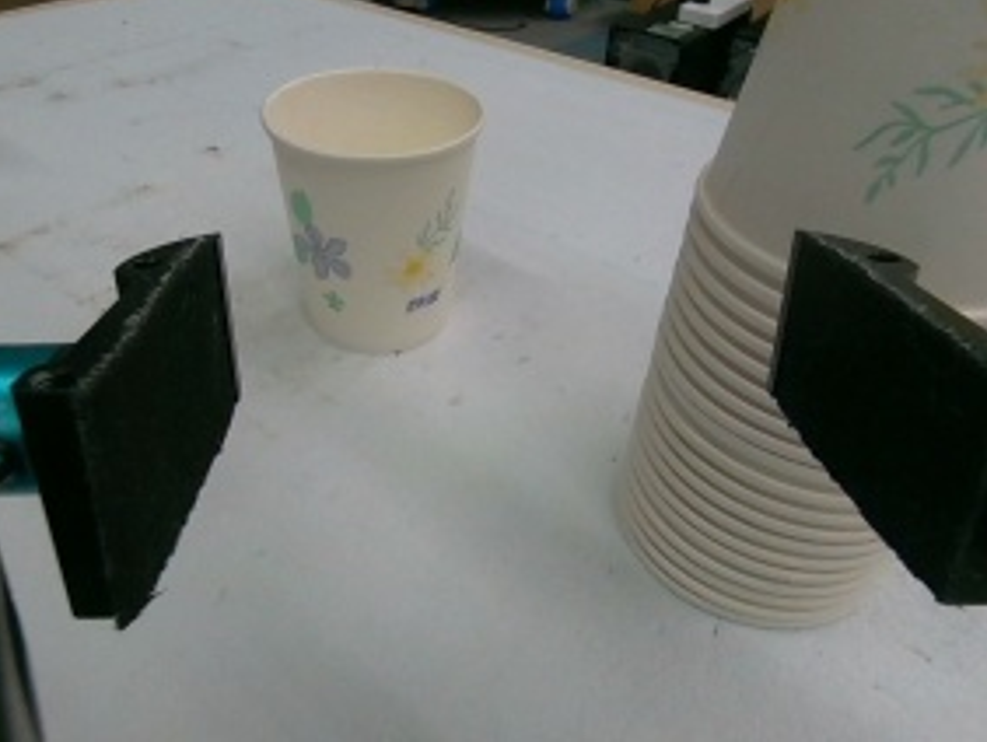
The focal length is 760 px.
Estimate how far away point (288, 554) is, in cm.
20.2
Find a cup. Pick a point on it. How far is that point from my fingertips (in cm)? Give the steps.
Where the fingertips would meet: pixel (504, 379), depth ≈ 11.2 cm
Cup: pixel (376, 127), depth ≈ 27.3 cm
Forward = object depth − fingertip depth = 27.3 − 11.2 = 16.1 cm
Right of the fingertips ≈ -3.3 cm
Down from the fingertips ≈ -7.9 cm
Total distance = √(forward² + right² + down²) = √(16.1² + (-3.3)² + (-7.9)²) = 18.2 cm
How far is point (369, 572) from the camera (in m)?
0.199
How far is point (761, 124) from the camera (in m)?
0.143
